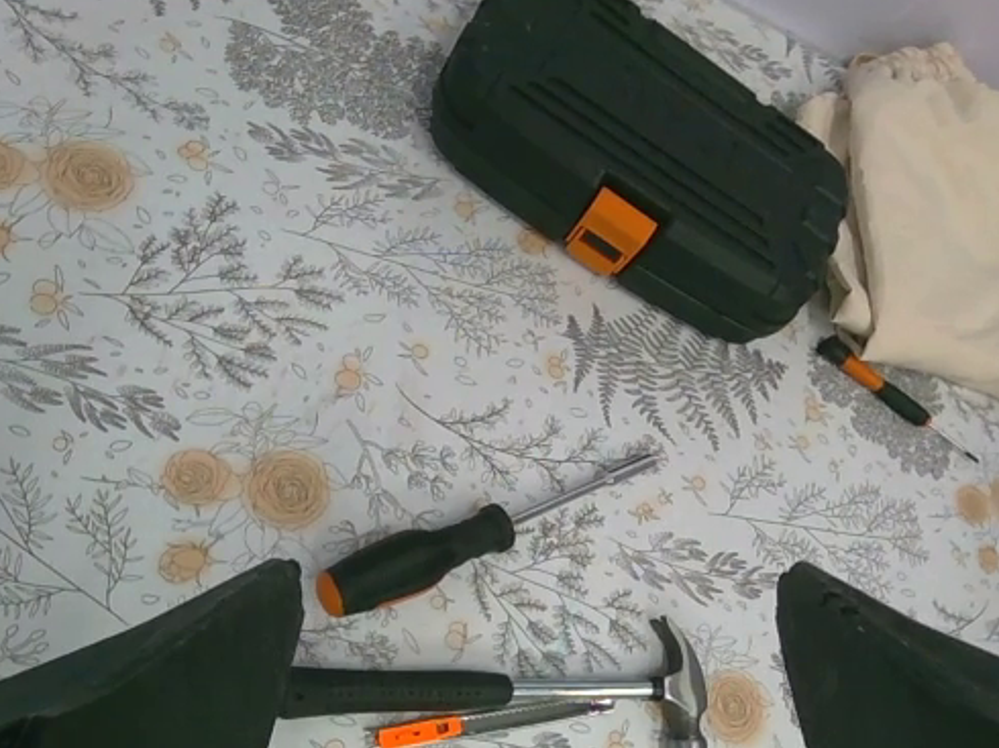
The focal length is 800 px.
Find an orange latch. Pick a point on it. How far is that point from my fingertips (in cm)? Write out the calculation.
Where the fingertips would meet: at (534, 576), depth ≈ 14.9 cm
Orange latch: at (612, 231), depth ≈ 43.6 cm
Ahead = object depth − fingertip depth = 43.6 − 14.9 = 28.7 cm
Right of the fingertips ≈ 3.5 cm
Down from the fingertips ≈ -15.4 cm
Distance = √(ahead² + right² + down²) = √(28.7² + 3.5² + (-15.4)²) = 32.8 cm
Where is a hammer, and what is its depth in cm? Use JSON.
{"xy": [321, 691], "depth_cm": 34.0}
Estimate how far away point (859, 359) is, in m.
0.53
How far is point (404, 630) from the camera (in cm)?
37.6
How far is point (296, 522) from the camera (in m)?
0.37
